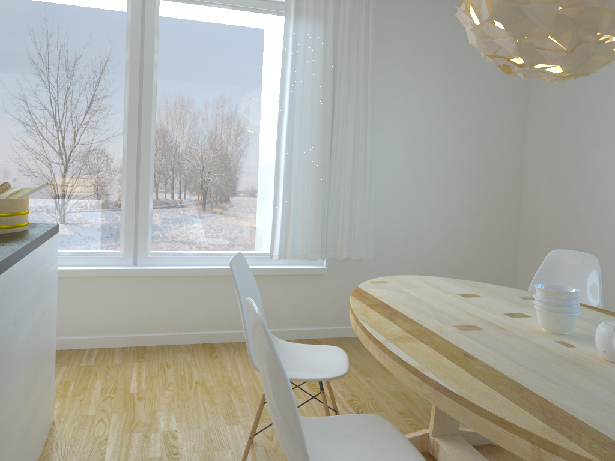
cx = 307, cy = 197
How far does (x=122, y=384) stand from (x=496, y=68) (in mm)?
3576

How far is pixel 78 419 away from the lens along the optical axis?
2578mm

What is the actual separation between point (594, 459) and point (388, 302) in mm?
1198

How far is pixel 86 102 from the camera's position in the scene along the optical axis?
355 centimetres

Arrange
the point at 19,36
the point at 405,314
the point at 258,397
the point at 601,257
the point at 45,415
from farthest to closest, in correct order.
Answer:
the point at 601,257, the point at 19,36, the point at 258,397, the point at 45,415, the point at 405,314

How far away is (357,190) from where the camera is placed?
3955mm

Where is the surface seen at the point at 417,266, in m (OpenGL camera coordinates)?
(0.87, -0.55, -4.21)

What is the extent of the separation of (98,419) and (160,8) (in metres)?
2.60

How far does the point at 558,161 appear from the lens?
4057mm

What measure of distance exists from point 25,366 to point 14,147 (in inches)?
78.6

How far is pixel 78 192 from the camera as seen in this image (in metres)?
3.57

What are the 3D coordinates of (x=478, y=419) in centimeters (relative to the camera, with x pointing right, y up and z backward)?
(40, -52, -125)

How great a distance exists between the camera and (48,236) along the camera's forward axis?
226cm

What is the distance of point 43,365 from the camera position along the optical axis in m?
2.25

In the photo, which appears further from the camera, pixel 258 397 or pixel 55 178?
pixel 55 178

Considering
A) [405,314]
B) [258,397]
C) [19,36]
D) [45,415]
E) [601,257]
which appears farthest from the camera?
[601,257]

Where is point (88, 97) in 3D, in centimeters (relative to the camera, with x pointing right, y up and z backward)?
(-146, 66, -355)

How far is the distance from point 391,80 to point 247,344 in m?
2.65

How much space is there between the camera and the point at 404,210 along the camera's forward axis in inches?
164

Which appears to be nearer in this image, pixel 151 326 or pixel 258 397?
pixel 258 397

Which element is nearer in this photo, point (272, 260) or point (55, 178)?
point (55, 178)

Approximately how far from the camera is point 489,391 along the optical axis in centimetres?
133

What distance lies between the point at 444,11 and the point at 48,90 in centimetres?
294
